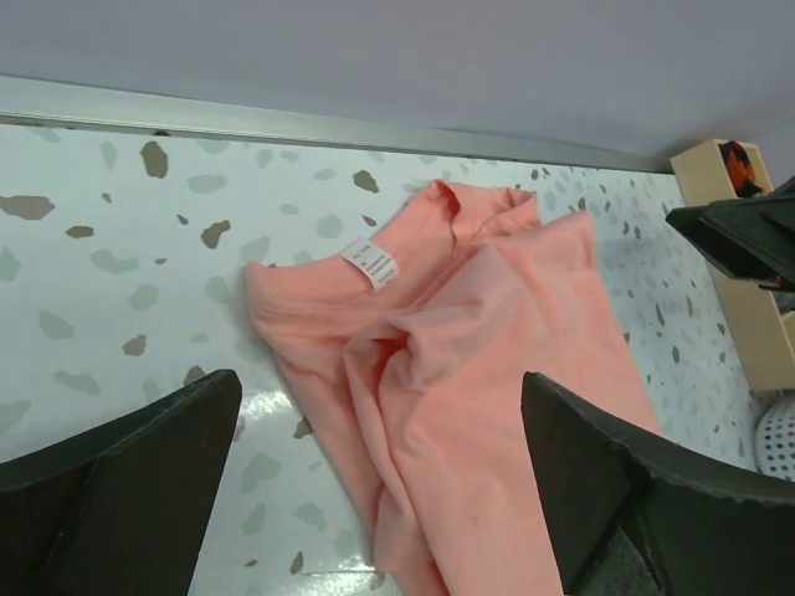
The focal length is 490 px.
The distance separating the pink cloth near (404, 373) from the fingertips is 84 millimeters.
The camera is separated from the small white neck label by 300 millimeters.
The lateral move that lines the hand up with the small white neck label is 15 millimeters to the left.
